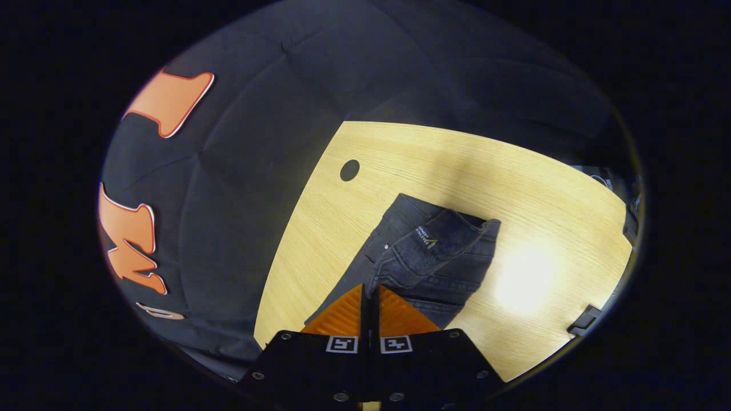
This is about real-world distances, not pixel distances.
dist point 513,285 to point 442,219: 13.8 cm
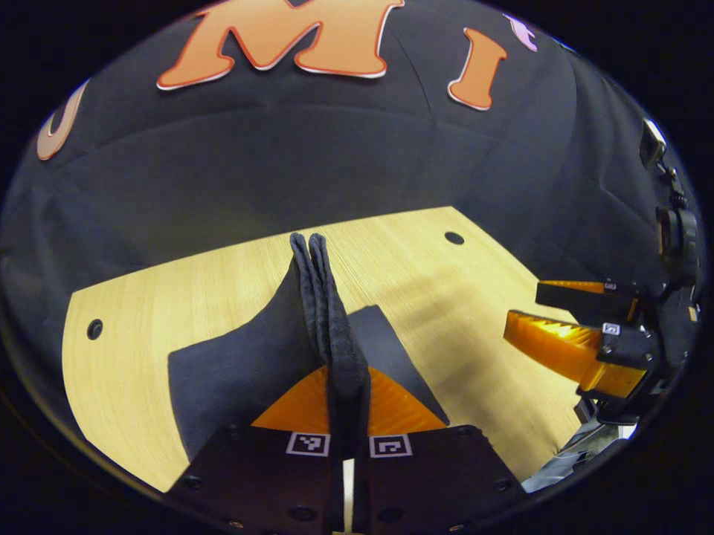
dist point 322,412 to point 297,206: 35.1 cm
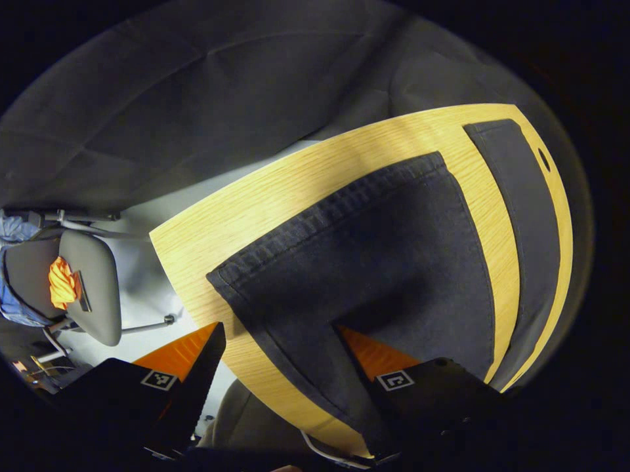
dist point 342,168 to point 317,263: 7.7 cm
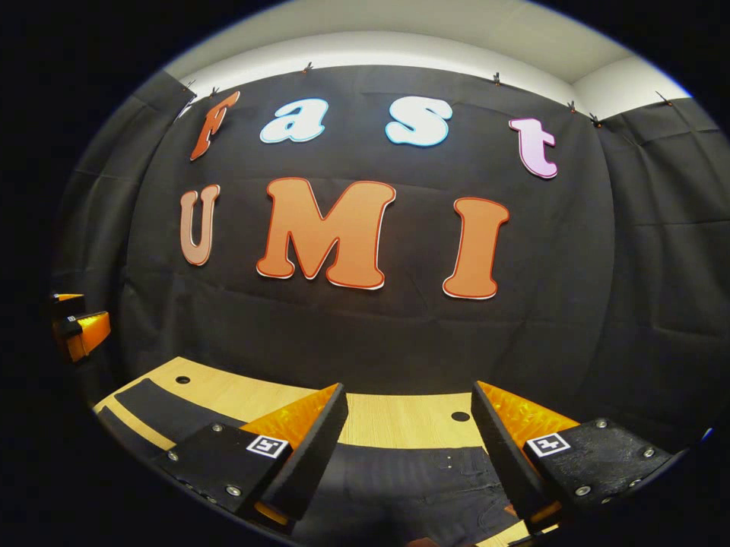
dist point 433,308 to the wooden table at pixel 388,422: 36.0 cm
